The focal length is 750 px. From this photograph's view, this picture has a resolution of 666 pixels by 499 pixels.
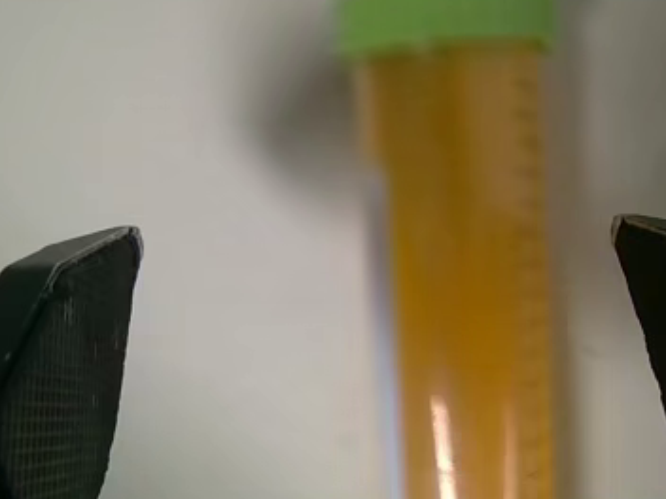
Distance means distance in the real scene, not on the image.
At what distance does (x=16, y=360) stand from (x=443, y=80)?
0.222ft

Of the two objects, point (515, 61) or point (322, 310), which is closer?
point (515, 61)

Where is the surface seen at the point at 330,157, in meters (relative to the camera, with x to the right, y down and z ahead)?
(0.000, -0.016, 0.132)

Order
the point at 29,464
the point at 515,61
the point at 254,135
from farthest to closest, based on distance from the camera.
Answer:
the point at 254,135 > the point at 515,61 > the point at 29,464

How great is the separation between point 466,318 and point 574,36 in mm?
50

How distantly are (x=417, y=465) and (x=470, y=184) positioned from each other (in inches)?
1.72

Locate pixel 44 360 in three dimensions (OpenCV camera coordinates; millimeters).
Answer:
(-28, 11, 73)

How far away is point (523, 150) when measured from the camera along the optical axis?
0.110m

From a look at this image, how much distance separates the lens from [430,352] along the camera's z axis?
115 millimetres

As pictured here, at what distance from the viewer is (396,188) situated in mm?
112

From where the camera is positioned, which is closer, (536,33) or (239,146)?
(536,33)

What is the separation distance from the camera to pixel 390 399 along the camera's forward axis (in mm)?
118

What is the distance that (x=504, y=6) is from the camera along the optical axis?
0.104 metres

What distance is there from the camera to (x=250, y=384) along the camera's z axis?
0.138 m

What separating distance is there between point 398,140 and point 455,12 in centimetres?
2.0

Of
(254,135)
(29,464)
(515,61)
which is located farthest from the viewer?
(254,135)

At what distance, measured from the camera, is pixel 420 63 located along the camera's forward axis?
0.106 metres

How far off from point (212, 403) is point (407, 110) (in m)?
0.066

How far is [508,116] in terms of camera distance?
108mm

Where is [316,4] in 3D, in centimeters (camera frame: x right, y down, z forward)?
(-0.3, -4.3, 12.8)

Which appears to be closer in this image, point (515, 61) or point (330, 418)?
point (515, 61)

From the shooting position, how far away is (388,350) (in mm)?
118

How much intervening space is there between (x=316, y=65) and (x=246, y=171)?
0.074 feet
